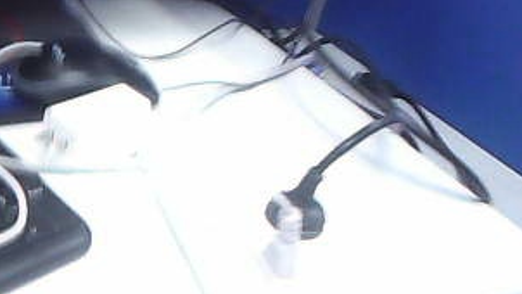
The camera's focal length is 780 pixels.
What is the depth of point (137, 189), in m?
0.513
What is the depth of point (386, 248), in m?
0.521
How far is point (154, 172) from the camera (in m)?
0.508
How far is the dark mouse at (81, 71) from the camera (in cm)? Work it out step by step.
Actual span ~ 9.7 cm
Endpoints: (16, 71), (144, 71)
Span in pixels = 144 - 16 = 128 px
Distance from the camera = focal length * actual span / span in pixels = 780 * 9.7 / 128 = 59.1 cm
